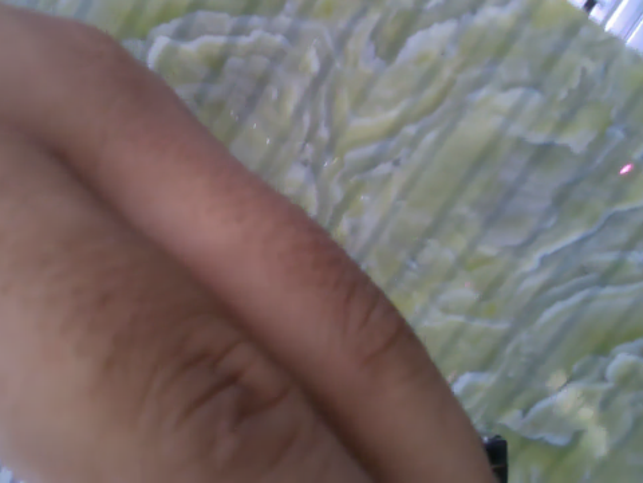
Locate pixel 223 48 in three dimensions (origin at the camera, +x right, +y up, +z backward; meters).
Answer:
(-0.084, 0.165, -0.516)

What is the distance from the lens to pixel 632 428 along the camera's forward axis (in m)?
0.595

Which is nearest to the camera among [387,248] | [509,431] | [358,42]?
[358,42]

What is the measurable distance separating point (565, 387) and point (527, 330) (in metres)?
0.069

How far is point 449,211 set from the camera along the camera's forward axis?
0.549 meters

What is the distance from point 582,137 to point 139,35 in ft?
1.287

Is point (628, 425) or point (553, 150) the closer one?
point (553, 150)

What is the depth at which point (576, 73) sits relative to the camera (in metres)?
0.526

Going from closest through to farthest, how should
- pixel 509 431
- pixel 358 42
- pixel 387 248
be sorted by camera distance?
pixel 358 42, pixel 387 248, pixel 509 431

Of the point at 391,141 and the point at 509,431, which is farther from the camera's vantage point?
the point at 509,431

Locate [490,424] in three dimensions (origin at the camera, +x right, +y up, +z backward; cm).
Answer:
(16.2, -17.5, -59.0)

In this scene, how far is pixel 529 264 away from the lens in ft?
1.835

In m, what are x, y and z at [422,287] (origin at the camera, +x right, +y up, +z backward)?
(0.093, -0.043, -0.563)

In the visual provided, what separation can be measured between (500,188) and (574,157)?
2.67 inches

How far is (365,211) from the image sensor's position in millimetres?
548

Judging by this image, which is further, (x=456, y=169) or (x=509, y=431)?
(x=509, y=431)

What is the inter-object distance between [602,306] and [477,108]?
0.714 ft

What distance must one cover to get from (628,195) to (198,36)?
1.317ft

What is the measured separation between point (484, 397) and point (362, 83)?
31.5cm

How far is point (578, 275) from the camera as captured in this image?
562 millimetres

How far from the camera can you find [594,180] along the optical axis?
545 mm

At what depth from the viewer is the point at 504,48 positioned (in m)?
0.521

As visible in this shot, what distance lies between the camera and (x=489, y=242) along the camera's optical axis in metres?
0.555
